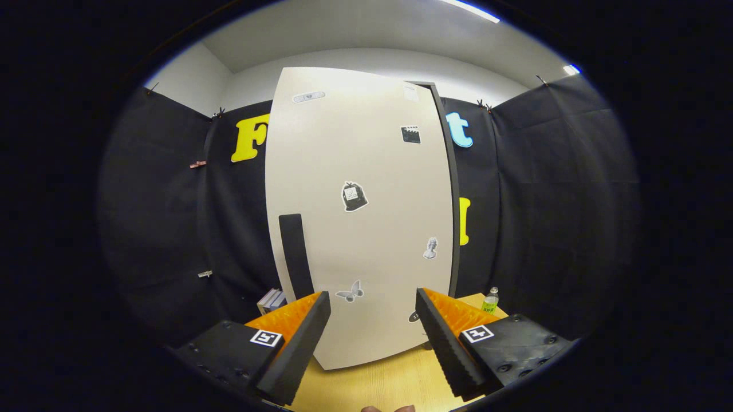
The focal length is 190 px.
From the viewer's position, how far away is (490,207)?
99.0 centimetres

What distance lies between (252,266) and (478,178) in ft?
4.52

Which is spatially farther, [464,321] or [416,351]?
[416,351]

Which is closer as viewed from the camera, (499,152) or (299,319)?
(299,319)

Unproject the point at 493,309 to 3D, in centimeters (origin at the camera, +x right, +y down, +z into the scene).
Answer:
(45.7, 41.5, 50.3)

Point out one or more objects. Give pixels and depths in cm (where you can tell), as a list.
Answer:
- butterfly [350, 293]
- shoe cabinet [361, 229]
- dark vertical handle [296, 257]
- wooden tabletop [378, 386]
- small green-labelled bottle [490, 301]: 52.1 cm
- clapperboard [410, 134]

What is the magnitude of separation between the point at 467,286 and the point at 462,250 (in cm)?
29.9

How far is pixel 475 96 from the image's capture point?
38.25 inches

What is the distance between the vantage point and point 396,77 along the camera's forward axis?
91.0 centimetres

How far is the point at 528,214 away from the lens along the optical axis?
0.79m

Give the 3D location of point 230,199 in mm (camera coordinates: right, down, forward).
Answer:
(-715, -82, 758)

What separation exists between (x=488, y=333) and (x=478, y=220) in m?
1.09

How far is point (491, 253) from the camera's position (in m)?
1.01

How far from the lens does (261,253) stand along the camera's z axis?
0.80 m

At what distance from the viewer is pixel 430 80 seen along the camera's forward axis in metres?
0.94

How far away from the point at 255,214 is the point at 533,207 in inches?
57.36

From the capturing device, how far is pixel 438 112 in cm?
36.9

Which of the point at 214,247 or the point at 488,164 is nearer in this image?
the point at 214,247
